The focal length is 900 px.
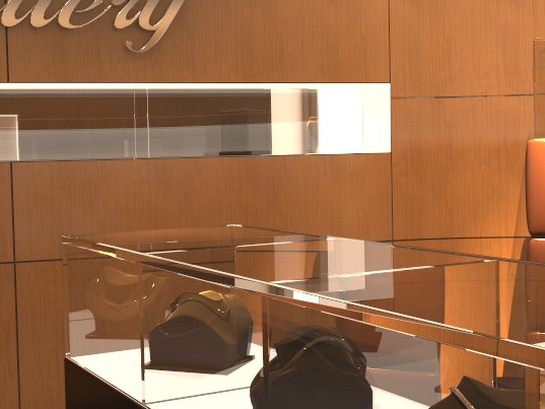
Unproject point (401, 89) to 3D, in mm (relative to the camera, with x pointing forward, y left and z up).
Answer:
(5257, -750, 668)

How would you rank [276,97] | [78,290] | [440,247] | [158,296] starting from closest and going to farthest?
[158,296]
[78,290]
[276,97]
[440,247]

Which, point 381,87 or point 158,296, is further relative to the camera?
point 381,87

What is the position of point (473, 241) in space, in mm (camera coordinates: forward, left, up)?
(5362, -1187, -216)

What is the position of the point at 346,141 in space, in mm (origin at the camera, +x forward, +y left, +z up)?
(5165, -423, 361)

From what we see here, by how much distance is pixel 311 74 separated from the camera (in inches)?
200

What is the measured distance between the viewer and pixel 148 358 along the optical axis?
7.05ft

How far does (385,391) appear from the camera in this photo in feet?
4.36

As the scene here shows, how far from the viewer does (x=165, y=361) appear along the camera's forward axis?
2.06 metres

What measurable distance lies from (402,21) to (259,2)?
88cm

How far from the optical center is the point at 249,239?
2.50 meters

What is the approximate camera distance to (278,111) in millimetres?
5020

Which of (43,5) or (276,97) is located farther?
(276,97)

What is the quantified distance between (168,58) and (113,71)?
310mm

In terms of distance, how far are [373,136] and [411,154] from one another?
10.2 inches

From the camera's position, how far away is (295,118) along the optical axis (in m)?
5.06

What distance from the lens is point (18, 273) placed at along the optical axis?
4.59 metres

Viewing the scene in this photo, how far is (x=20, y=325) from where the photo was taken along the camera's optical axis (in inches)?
182

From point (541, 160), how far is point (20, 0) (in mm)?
2716

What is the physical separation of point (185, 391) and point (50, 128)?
293 cm

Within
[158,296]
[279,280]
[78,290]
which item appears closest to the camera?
[279,280]

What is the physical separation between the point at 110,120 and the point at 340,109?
4.32 ft
